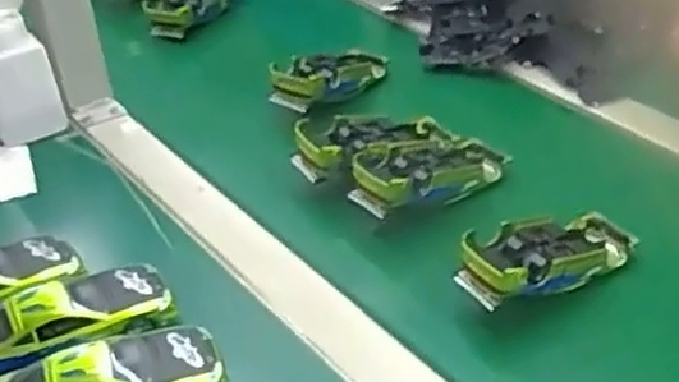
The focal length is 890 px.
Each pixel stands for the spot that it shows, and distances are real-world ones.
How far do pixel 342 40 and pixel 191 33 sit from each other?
16.0 cm

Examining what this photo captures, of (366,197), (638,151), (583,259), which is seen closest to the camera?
(583,259)

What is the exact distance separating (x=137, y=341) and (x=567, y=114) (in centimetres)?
43.4

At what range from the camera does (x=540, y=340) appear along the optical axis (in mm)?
571

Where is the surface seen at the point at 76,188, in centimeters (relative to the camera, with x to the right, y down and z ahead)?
(-20.4, -0.3, 73.2)

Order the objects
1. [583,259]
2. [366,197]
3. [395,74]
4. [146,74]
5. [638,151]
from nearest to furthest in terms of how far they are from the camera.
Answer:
[583,259] → [366,197] → [638,151] → [395,74] → [146,74]

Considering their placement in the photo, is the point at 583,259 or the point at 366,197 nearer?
the point at 583,259

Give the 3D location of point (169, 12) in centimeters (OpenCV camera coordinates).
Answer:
(-16.9, -18.2, 92.6)

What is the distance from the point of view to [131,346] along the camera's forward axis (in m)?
0.539

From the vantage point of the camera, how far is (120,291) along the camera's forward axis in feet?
1.909

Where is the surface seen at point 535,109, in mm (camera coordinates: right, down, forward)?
(180, -75, 800)

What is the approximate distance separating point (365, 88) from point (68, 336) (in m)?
0.375

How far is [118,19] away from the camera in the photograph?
101.6 centimetres

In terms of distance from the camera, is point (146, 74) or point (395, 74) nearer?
point (395, 74)

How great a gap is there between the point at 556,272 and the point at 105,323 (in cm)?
27.5

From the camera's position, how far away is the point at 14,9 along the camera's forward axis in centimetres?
75.1

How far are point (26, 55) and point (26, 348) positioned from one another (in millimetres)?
302

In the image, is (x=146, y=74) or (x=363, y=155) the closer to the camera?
(x=363, y=155)

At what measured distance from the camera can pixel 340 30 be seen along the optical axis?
93.5 cm

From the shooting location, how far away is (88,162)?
74.6 centimetres

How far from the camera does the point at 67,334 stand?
0.547 meters

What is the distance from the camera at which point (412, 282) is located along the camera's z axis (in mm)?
629

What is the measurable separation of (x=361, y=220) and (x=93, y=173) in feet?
0.716
